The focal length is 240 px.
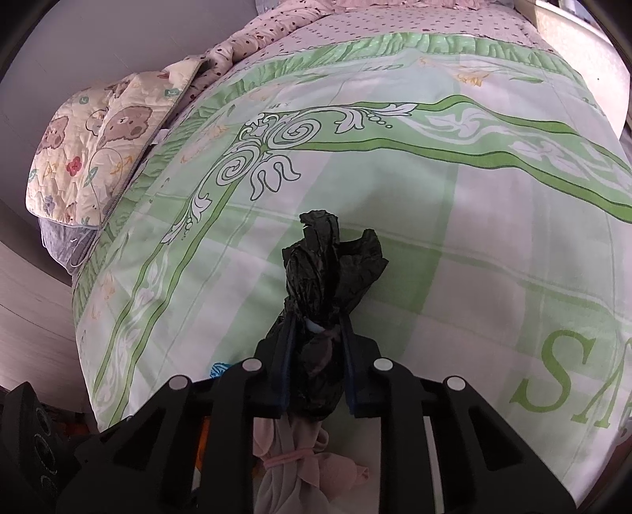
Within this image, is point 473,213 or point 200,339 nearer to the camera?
point 473,213

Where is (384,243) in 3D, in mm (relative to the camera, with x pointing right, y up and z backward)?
(45, 9, -158)

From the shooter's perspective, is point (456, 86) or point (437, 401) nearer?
point (437, 401)

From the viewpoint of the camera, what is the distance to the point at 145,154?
0.57 meters

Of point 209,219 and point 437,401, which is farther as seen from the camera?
point 209,219

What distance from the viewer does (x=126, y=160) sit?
0.53 meters

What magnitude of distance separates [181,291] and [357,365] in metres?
0.21

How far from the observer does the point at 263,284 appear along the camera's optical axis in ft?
0.60

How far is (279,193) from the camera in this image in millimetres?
227

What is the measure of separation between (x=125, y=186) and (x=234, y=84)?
1.440 ft

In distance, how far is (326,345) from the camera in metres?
0.10

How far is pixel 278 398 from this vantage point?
0.07 m

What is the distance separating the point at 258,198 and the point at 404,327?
0.18 metres

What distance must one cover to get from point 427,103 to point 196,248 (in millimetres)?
296

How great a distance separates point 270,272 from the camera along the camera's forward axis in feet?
0.61

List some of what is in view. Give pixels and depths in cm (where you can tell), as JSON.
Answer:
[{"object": "black bag", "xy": [320, 284], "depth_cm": 11.8}, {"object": "bear-print blanket", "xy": [94, 150]}]

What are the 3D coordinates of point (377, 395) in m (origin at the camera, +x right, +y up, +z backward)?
(0.019, -0.044, -0.066)

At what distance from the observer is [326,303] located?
11.6cm
